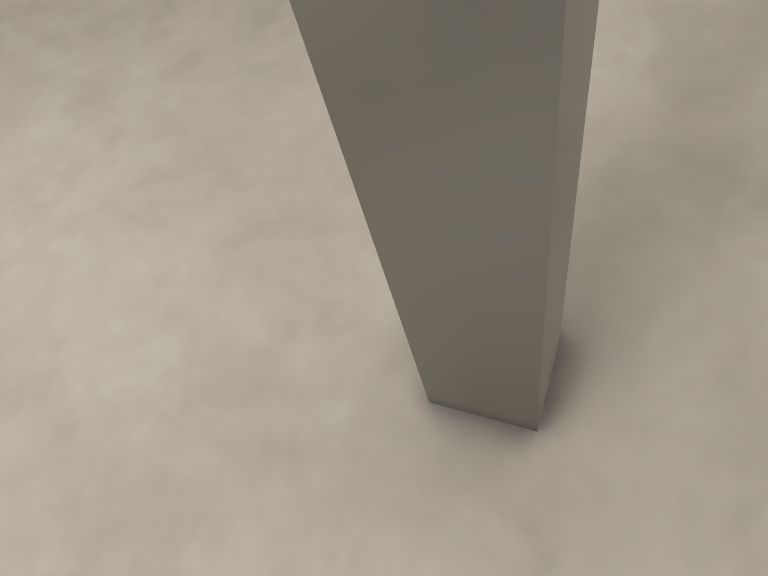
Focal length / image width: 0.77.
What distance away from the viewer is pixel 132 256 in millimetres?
1023

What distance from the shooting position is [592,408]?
0.74 metres

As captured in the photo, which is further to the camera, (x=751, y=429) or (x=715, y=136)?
(x=715, y=136)

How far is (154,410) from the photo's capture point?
0.85 m

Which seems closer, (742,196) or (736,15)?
(742,196)

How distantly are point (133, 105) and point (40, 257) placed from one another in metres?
0.39

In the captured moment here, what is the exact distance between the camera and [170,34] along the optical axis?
1.37 metres

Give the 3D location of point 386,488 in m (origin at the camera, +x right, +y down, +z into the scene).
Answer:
(0.003, 0.246, 0.734)

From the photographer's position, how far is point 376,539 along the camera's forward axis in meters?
0.70

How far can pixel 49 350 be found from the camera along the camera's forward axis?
949 mm

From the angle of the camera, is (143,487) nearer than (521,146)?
No

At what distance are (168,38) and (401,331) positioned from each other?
96.4cm

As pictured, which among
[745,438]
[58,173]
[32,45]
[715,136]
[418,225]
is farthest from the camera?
[32,45]

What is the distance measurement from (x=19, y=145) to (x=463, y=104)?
1.24m

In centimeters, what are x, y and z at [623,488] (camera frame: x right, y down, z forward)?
(27.3, 22.8, 68.3)

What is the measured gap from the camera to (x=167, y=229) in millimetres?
1041

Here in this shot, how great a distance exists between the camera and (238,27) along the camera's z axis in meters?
1.33

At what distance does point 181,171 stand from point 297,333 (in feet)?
1.46

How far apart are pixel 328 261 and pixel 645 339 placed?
46.7 cm

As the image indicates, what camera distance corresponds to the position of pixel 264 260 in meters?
0.96

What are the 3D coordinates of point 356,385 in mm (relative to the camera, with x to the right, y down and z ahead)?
(-37, 133, 815)

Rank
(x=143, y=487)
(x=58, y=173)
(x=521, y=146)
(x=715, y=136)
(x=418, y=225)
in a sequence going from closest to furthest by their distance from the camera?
(x=521, y=146) < (x=418, y=225) < (x=143, y=487) < (x=715, y=136) < (x=58, y=173)

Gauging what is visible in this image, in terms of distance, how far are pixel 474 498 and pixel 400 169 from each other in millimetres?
462
